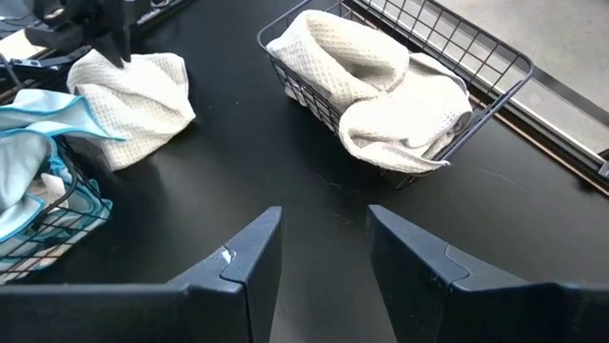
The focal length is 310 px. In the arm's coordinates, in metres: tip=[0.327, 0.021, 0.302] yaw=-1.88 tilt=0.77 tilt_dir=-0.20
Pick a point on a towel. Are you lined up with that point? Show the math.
Towel: pixel (398, 95)
Spot straight below the gripper: (337, 281)
Gap right in the picture ≈ 0.084 m
Gap up in the picture ≈ 0.210 m
Picture right, in the arm's axes = (cos(yaw), sin(yaw)) = (cos(-1.88), sin(-1.88)) = (-0.304, -0.953)
Picture up, in the arm's axes = (-sin(yaw), cos(yaw)) = (0.953, -0.304)
Move = gap right × picture right + gap up × picture up = 0.084 × (-0.304, -0.953) + 0.210 × (0.953, -0.304) = (0.175, -0.144) m
Target = tip + move = (0.327, 0.021) + (0.175, -0.144) = (0.502, -0.123) m
Distance to move = √(0.175² + (-0.144)²) = 0.227 m
Lined up (within 0.02 m)? 0.227 ≥ 0.02, so no
